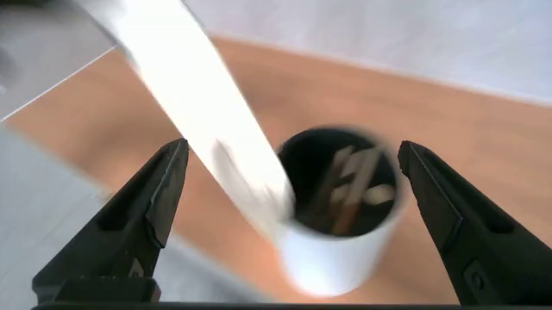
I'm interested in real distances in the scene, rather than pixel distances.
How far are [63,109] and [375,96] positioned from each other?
0.939 meters

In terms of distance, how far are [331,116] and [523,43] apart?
38.8 cm

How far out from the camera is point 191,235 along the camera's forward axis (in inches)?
20.25

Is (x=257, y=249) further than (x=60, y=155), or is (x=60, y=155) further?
(x=60, y=155)

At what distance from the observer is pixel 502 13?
0.517 meters

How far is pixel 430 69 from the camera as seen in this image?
659 mm

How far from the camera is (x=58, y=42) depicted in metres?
0.825

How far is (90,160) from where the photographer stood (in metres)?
0.695

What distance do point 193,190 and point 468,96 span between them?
2.144ft

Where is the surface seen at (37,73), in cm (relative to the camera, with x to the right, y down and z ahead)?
(-69.0, -24.0, 80.9)

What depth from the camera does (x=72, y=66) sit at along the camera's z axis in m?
0.875

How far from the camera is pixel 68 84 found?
882 mm

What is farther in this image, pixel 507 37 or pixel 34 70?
pixel 34 70

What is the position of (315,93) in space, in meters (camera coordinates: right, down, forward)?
(0.106, -0.165, 0.742)

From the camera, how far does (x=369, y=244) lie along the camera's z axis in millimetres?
285

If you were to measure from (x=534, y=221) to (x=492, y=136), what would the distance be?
188 millimetres

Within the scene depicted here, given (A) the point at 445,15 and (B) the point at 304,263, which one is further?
(A) the point at 445,15

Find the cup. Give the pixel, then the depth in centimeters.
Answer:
[336, 250], 27.8 centimeters
